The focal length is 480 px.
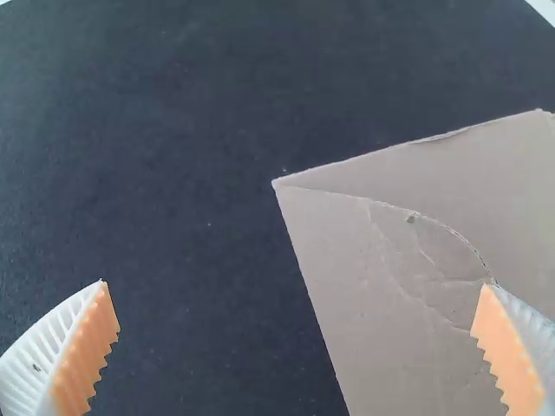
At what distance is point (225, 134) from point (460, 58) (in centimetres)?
28.2

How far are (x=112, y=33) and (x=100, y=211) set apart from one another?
24.0 cm

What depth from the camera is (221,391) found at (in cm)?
27.3

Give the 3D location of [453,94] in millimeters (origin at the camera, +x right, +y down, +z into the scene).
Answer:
(154, -123, 445)

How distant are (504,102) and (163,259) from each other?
368 millimetres

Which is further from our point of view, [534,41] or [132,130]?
[534,41]

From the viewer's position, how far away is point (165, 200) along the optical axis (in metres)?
0.344

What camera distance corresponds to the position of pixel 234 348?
0.289 metres

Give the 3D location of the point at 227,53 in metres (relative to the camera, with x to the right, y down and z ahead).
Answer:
(-0.070, -0.161, 0.445)

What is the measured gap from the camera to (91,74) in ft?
1.362

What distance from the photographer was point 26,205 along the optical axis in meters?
0.328

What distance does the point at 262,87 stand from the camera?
1.378 ft

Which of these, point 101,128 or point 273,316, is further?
point 101,128

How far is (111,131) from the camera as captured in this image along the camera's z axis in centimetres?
37.6

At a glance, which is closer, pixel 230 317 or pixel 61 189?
pixel 230 317

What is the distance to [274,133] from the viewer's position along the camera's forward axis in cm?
39.0

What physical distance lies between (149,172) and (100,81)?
0.134 m
